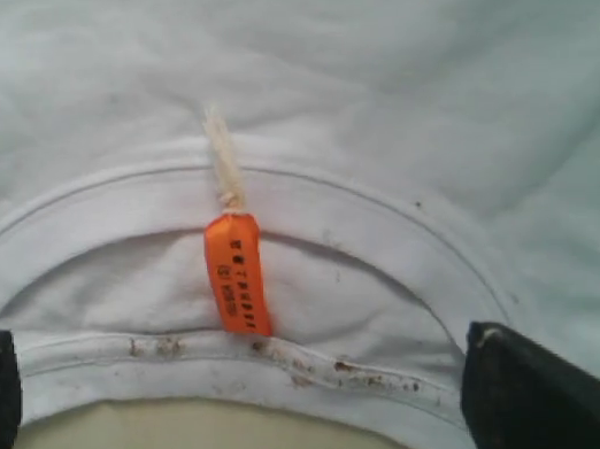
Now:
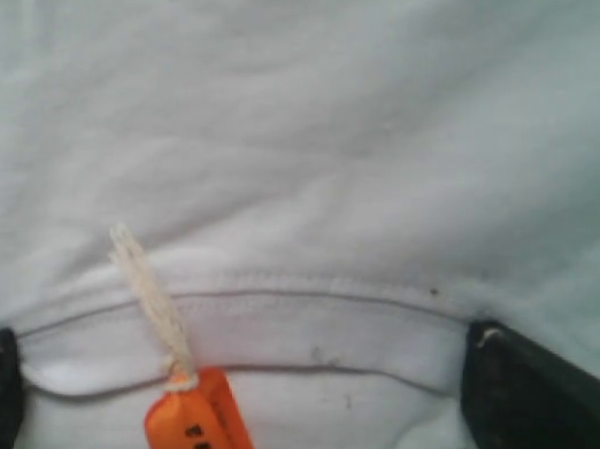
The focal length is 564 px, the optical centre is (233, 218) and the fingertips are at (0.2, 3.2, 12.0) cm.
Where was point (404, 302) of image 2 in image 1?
[396, 208]
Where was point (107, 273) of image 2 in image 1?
[195, 141]
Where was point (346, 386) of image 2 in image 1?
[342, 266]
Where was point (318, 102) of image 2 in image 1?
[363, 49]
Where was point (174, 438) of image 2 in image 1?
[222, 246]
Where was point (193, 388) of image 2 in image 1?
[243, 214]
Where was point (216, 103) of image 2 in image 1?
[295, 36]
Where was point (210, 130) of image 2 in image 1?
[287, 54]
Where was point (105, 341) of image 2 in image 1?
[180, 193]
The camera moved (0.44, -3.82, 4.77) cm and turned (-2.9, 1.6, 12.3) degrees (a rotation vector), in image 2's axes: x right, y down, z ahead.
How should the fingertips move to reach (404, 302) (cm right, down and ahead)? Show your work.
Same point in image 1: (396, 208)
Lens distortion: small
With the camera's turn undone = (396, 208) rotated by (2.9, -1.6, -12.3) degrees = (371, 147)
Disparity in y = 147 − 302 = -155 px
Pixels from centre = 147 − 218 = -71 px
Depth = (focal length × move down − pixels from centre × move ahead) ÷ disparity = (564 × (-3.82) − (-71) × 4.77) ÷ (-155) = (-2154.48 − (-338.67)) ÷ (-155) = -1815.81 ÷ (-155) = 11.7 cm
Right of the camera = (x − centre x) × depth ÷ focal length = (404 − 233) × 11.7 ÷ 564 = 3.5 cm
Down from the camera = (y − centre y) × depth ÷ focal length = (302 − 218) × 11.7 ÷ 564 = 1.7 cm
From the fingertips = (right, down, depth) − fingertips = (3.5, 1.7, 11.7) − (0.2, 3.2, 12.0) = (3.3, -1.5, -0.3) cm
Between the fingers? maybe
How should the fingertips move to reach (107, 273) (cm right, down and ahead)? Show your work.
Same point in image 1: (195, 141)
Lens distortion: small
With the camera's turn undone = (195, 141) rotated by (2.9, -1.6, -12.3) degrees = (160, 123)
Disparity in y = 123 − 273 = -150 px
Pixels from centre = 123 − 218 = -95 px
Depth = (focal length × move down − pixels from centre × move ahead) ÷ disparity = (564 × (-3.82) − (-95) × 4.77) ÷ (-150) = (-2154.48 − (-453.15)) ÷ (-150) = -1701.33 ÷ (-150) = 11.3 cm
Right of the camera = (x − centre x) × depth ÷ focal length = (107 − 233) × 11.3 ÷ 564 = -2.5 cm
Down from the camera = (y − centre y) × depth ÷ focal length = (273 − 218) × 11.3 ÷ 564 = 1.1 cm
From the fingertips = (right, down, depth) − fingertips = (-2.5, 1.1, 11.3) − (0.2, 3.2, 12.0) = (-2.7, -2.1, -0.7) cm
Between the fingers? no
